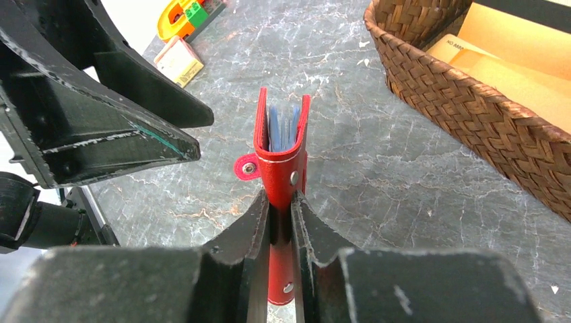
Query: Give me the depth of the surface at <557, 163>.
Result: Around 128 millimetres.
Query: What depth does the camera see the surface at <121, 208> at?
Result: The camera is 413 millimetres from the surface at <121, 208>.
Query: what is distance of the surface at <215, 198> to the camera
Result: Close to 321 millimetres.
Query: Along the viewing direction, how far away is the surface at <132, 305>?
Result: 30 millimetres from the camera.
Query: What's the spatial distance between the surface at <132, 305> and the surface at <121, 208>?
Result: About 442 millimetres.
